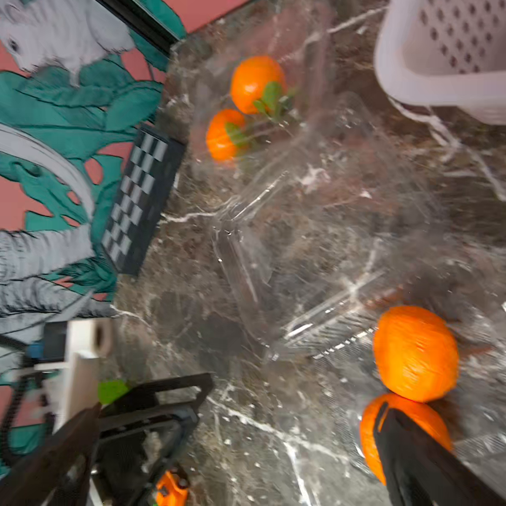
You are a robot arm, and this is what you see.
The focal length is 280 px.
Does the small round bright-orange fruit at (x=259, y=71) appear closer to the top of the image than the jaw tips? yes
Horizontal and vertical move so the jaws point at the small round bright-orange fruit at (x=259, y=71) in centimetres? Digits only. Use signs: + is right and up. [2.1, 12.1]
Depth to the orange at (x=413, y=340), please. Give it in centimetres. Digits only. 17.8
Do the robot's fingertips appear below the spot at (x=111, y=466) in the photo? no
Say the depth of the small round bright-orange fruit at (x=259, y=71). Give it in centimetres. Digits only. 30.2
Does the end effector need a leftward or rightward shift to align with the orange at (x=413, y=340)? right
